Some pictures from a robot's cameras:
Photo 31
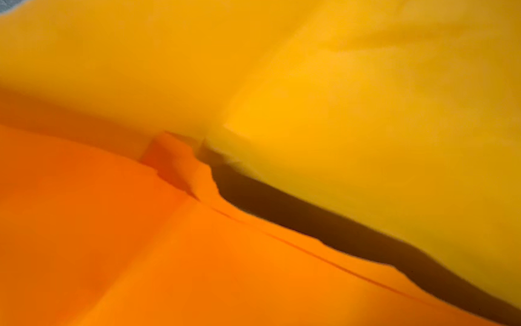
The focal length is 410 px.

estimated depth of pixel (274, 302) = 10.8 cm
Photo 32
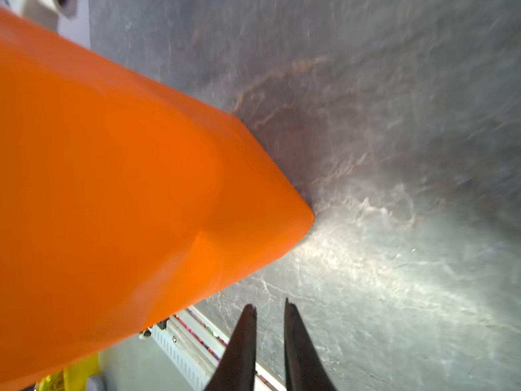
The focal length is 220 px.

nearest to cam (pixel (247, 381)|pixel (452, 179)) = Pixel (247, 381)
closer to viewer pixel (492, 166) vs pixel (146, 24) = Pixel (492, 166)
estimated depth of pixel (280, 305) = 23.5 cm
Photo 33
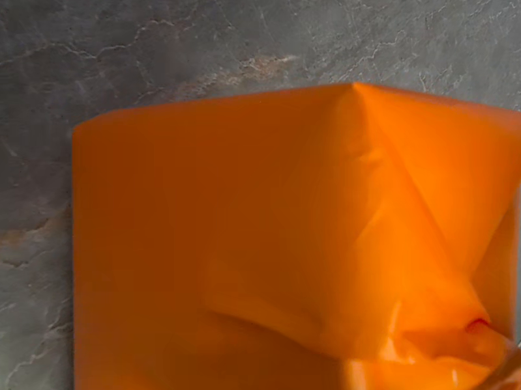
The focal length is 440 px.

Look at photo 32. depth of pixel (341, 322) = 19.3 cm
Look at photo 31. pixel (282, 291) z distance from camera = 10.8 cm
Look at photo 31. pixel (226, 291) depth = 11.3 cm
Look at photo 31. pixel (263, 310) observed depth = 10.8 cm
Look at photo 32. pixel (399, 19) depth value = 14.2 cm
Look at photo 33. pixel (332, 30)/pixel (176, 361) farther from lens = Pixel (332, 30)
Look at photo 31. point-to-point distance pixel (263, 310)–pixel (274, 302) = 0.4 cm
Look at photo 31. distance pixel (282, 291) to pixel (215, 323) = 2.0 cm
